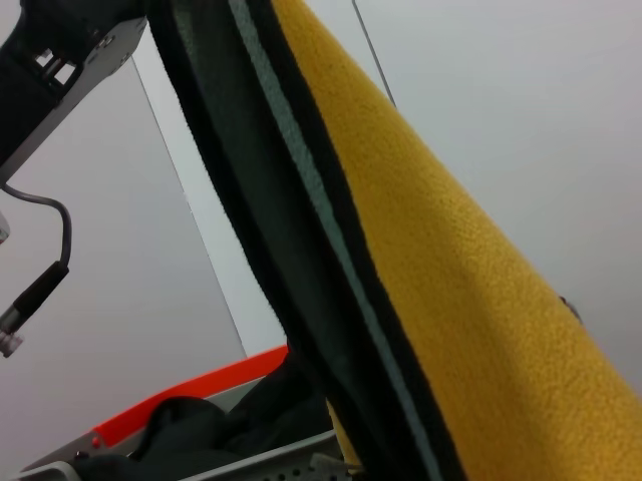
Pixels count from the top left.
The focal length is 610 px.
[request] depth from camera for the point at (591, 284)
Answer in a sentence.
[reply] The point at (591, 284) has a depth from the camera of 51.1 cm.
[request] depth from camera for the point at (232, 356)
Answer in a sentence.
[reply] The point at (232, 356) has a depth from the camera of 85.9 cm.
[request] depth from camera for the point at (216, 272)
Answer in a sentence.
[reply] The point at (216, 272) has a depth from the camera of 87.9 cm.
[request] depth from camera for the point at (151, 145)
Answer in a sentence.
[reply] The point at (151, 145) has a depth from the camera of 87.8 cm.
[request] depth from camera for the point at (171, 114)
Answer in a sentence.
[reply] The point at (171, 114) has a depth from the camera of 87.7 cm.
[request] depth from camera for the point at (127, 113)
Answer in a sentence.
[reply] The point at (127, 113) has a depth from the camera of 87.1 cm.
